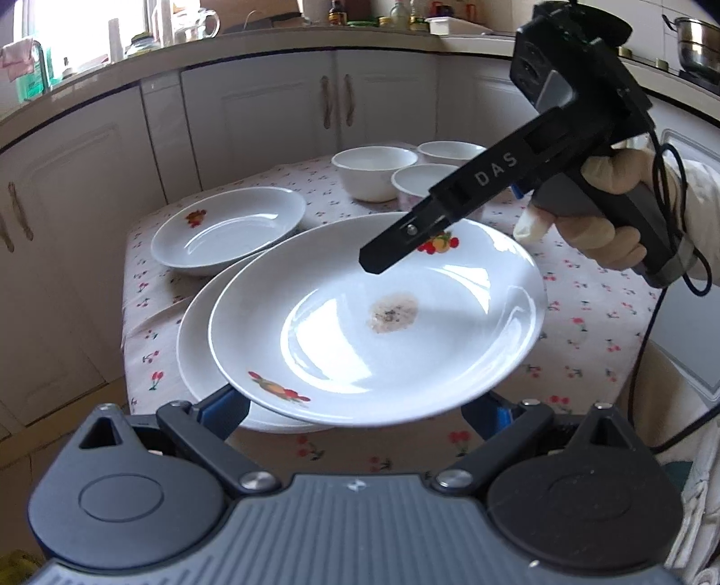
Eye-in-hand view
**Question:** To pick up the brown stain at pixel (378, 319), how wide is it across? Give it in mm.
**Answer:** 27 millimetres

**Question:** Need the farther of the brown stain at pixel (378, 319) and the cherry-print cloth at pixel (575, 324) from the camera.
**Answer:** The cherry-print cloth

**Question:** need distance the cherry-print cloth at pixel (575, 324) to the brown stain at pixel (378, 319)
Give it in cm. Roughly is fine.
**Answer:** 18 centimetres

